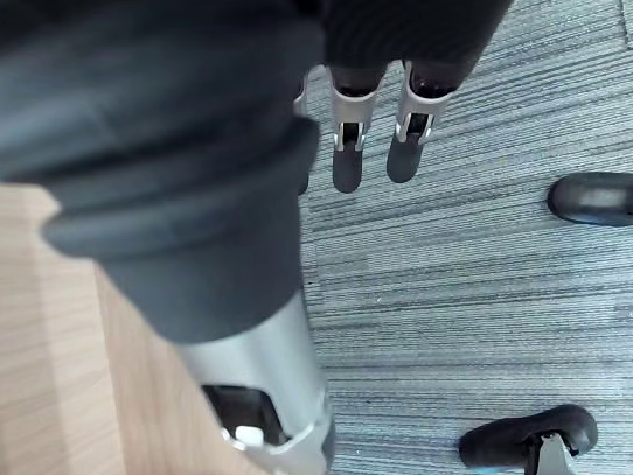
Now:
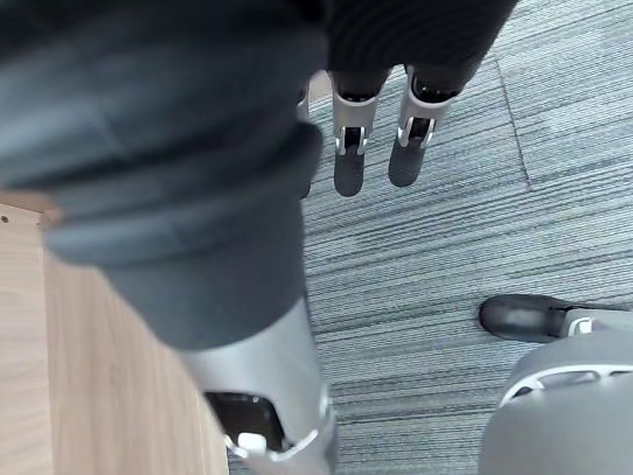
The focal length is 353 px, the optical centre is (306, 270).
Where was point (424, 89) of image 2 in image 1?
on the gripper
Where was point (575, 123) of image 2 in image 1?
out of view
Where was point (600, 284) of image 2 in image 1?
out of view
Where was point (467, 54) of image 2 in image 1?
on the gripper
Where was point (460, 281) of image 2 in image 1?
[531, 160]
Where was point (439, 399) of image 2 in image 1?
[492, 286]
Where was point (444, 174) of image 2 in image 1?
[524, 30]
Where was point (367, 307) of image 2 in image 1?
[419, 192]
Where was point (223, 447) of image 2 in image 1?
hidden
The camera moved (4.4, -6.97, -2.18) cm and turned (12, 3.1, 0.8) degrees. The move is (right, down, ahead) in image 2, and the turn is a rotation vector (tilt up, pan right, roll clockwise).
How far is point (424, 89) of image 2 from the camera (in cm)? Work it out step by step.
Match in image 1: it moves with the camera, so can't triangulate
Depth ≈ 12.3 cm
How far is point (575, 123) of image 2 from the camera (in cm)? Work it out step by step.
Match in image 1: out of view, so can't triangulate
Depth ≈ 53.5 cm
